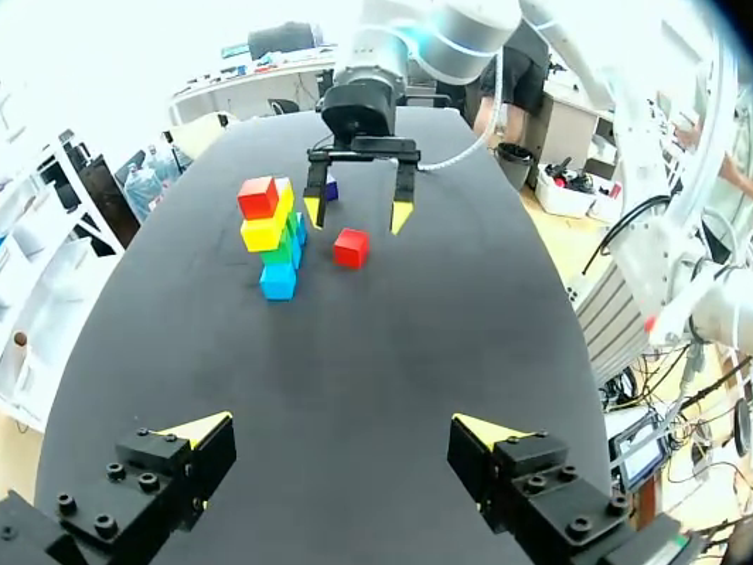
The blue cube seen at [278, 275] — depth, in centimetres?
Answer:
Approximately 31.0 centimetres.
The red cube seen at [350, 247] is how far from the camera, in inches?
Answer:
Approximately 12.7 inches.
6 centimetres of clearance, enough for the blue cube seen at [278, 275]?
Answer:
Yes.
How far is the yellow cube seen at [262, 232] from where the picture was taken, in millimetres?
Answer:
Approximately 269 millimetres.
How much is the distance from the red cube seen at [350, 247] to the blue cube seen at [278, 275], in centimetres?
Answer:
Approximately 8.4 centimetres.
